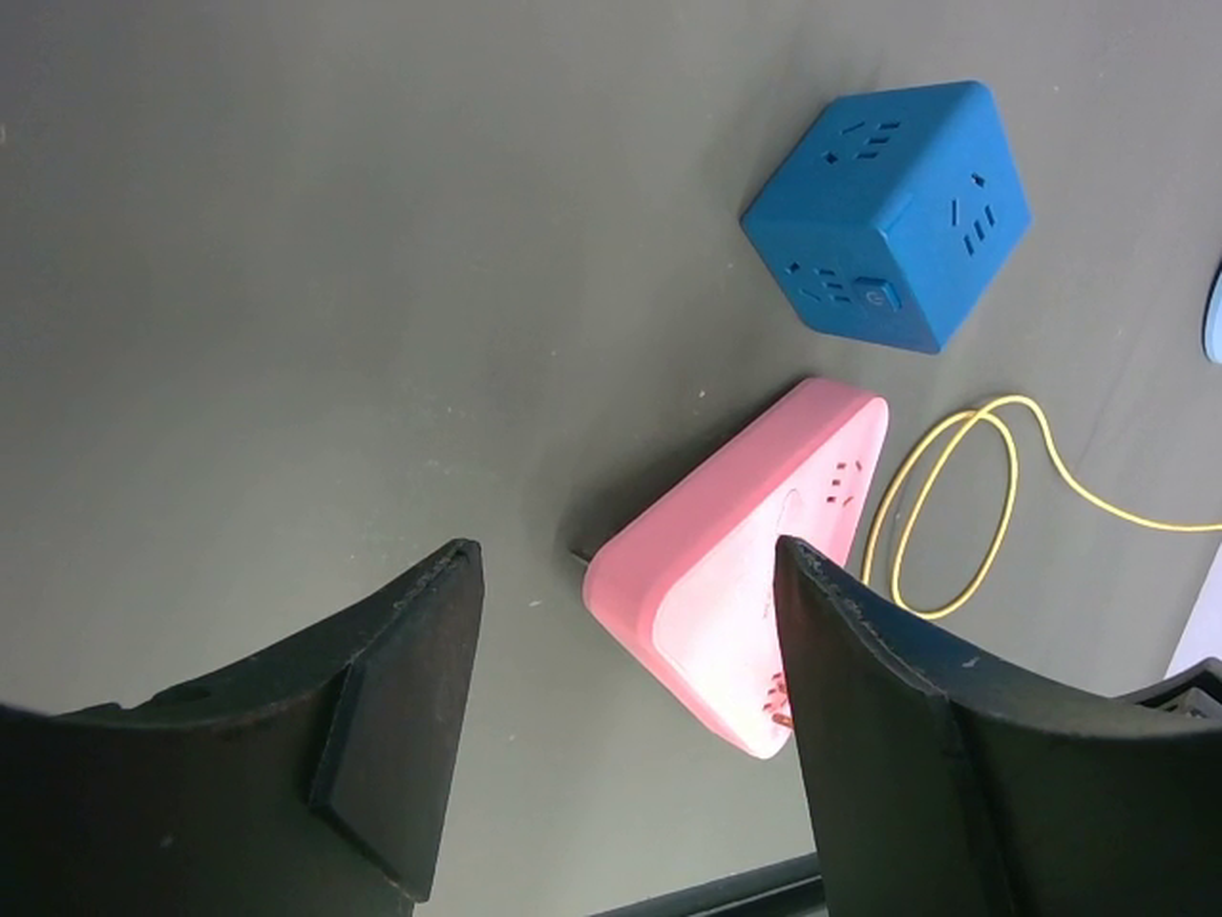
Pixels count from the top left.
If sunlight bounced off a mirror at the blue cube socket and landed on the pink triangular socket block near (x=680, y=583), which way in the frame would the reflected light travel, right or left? left
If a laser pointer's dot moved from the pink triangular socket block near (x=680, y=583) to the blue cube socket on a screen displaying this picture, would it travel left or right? right
